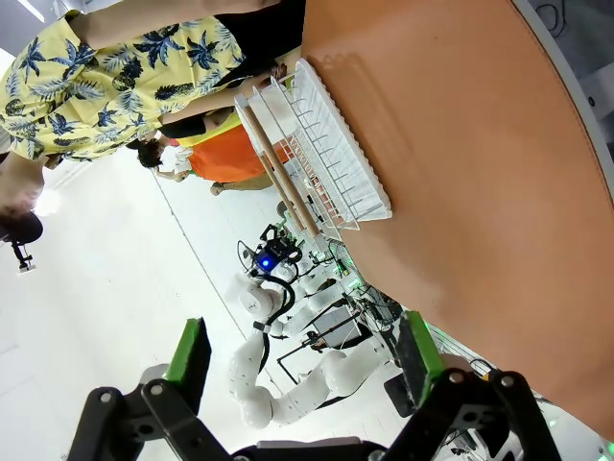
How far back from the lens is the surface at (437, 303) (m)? About 0.62 m
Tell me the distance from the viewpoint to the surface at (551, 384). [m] About 0.32 m
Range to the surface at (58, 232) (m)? About 3.51 m
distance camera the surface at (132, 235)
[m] About 3.87 m
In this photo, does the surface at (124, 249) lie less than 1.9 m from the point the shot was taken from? No
